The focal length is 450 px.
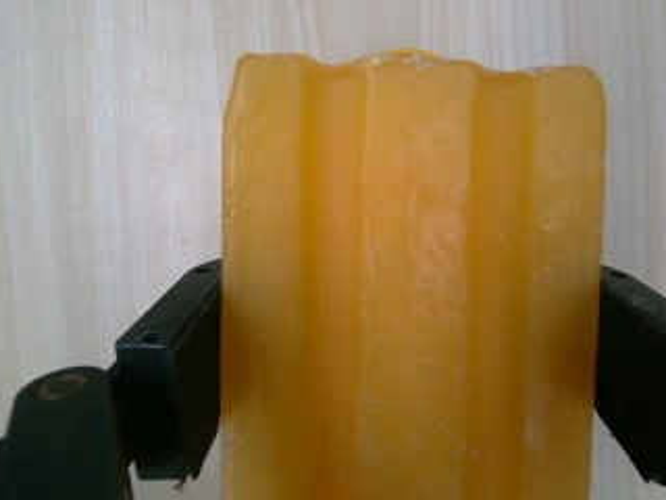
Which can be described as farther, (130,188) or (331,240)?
(130,188)

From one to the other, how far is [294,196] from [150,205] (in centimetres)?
11.4

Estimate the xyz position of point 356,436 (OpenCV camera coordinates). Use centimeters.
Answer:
(0.4, 3.0, 7.2)

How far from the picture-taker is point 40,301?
172mm

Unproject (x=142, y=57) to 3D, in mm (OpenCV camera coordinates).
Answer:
(-69, -70, 168)

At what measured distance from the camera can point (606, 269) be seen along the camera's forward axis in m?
0.085

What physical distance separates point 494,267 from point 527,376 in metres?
0.020

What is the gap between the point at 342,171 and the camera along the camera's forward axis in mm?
71

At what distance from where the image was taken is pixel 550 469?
7.2 cm

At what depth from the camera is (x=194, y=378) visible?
72 mm

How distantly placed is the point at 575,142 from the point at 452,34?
98 mm

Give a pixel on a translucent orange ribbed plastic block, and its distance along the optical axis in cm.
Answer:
(411, 282), 7.4 cm

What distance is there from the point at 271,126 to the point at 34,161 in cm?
14.1

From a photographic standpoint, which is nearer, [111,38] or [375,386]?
[375,386]

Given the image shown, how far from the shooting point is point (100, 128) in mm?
169

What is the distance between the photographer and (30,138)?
0.170m

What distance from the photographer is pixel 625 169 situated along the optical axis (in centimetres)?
16.3
